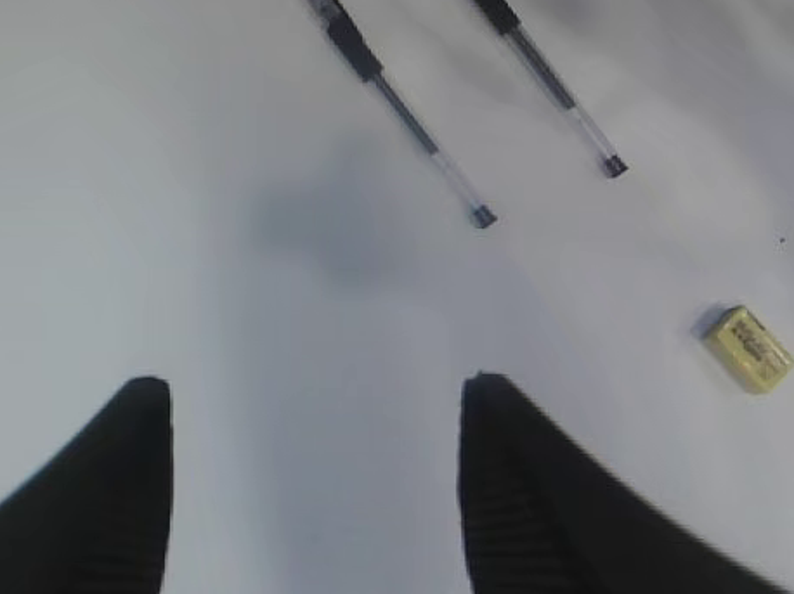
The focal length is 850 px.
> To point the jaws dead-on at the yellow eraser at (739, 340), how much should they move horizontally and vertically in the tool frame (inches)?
right 7.2 / down 4.3
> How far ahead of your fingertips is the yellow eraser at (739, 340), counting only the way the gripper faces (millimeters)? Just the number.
224
